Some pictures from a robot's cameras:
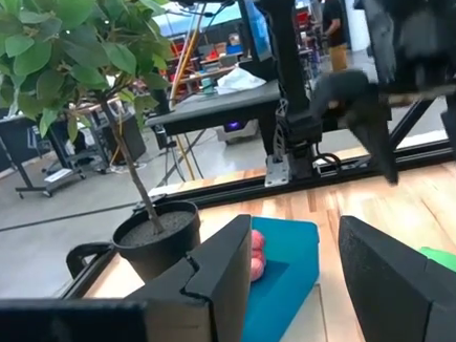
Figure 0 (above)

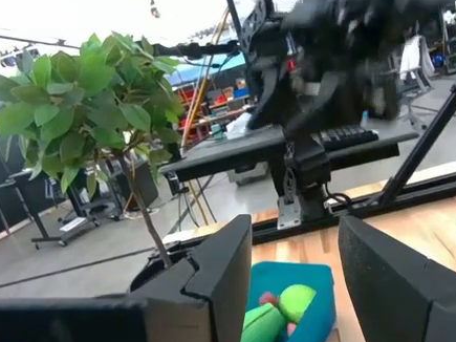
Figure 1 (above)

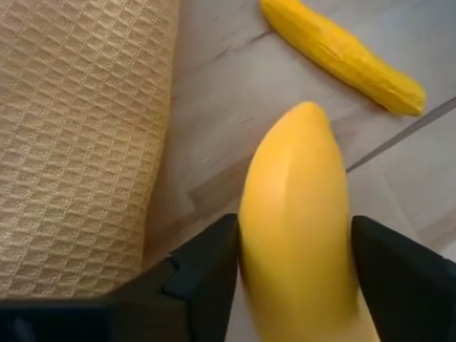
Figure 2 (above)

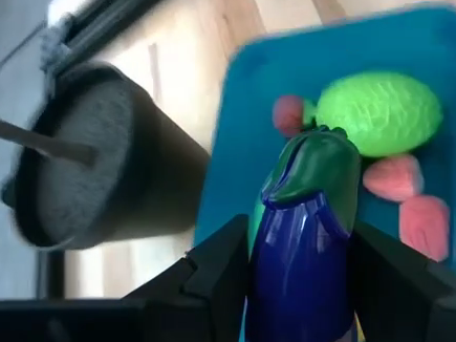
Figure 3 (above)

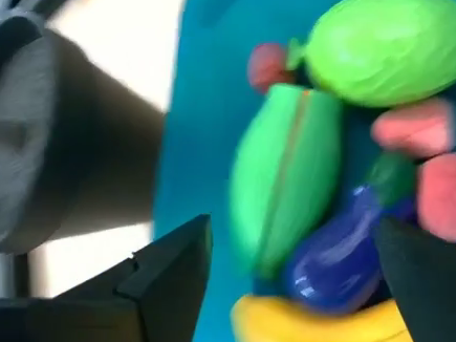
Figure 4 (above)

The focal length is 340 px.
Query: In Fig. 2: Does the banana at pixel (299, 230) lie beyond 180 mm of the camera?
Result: no
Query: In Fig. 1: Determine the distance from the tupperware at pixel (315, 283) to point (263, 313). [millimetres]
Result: around 83 mm
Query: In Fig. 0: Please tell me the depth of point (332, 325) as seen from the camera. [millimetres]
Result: around 405 mm
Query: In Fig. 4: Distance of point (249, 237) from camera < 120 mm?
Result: no
